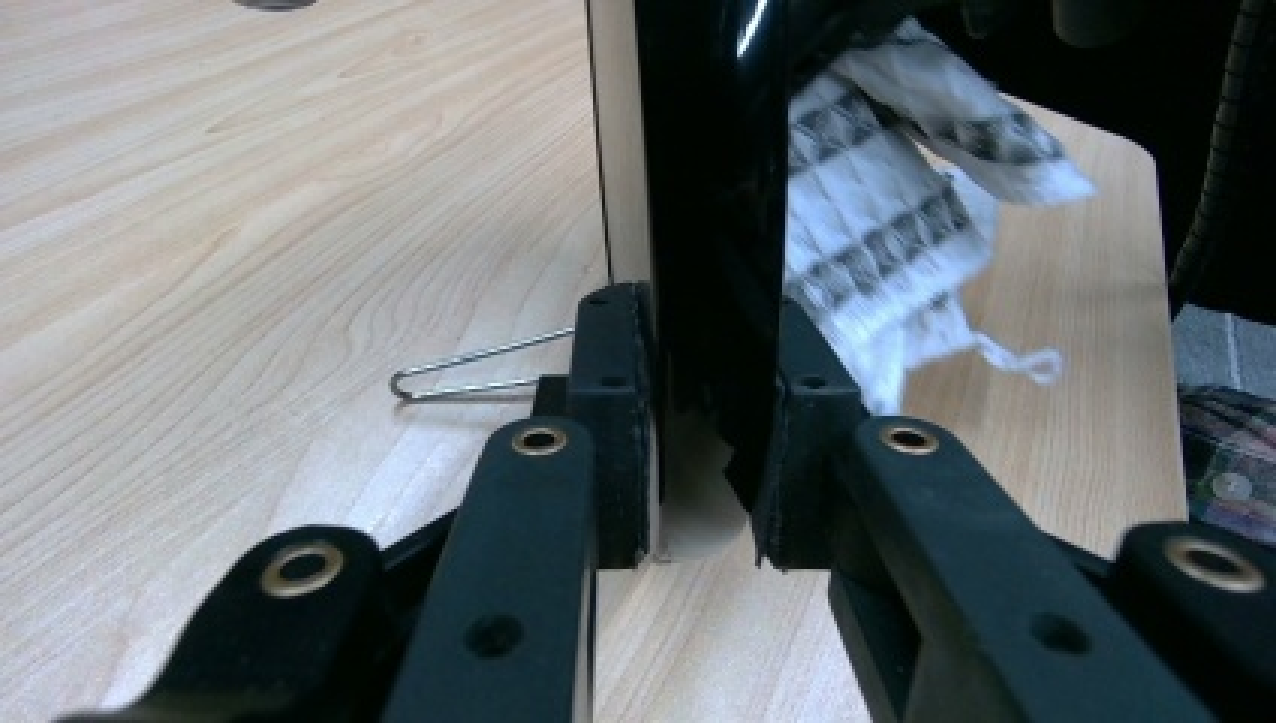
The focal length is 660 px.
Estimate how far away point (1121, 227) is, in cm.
35.6
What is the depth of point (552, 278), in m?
0.26
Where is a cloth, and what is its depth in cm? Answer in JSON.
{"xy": [889, 245], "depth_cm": 17.1}
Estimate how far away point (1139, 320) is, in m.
0.30
